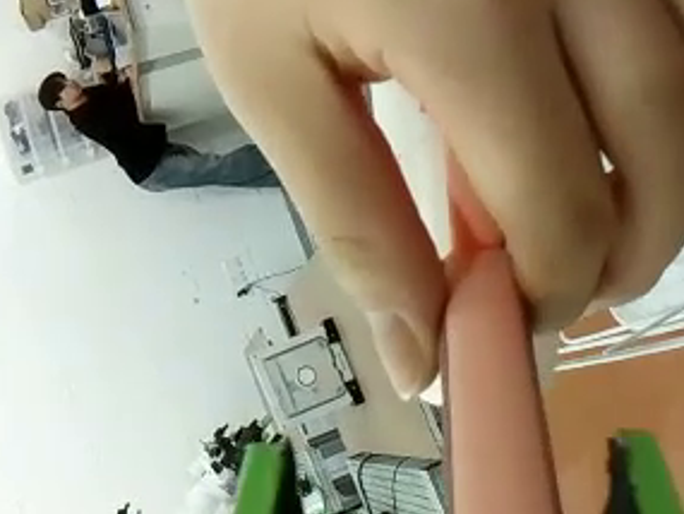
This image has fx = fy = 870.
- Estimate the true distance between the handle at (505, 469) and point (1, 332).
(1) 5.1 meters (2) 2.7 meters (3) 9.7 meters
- (1)
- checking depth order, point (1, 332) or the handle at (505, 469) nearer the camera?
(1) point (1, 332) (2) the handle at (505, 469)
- (2)
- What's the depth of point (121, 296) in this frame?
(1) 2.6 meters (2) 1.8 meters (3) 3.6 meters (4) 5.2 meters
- (4)
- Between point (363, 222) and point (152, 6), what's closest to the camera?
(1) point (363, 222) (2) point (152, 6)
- (1)
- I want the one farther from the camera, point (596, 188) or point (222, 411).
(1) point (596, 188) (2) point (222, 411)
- (2)
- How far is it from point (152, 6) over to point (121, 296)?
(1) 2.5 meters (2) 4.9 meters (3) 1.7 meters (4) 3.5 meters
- (3)
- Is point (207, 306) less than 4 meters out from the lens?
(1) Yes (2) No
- (2)
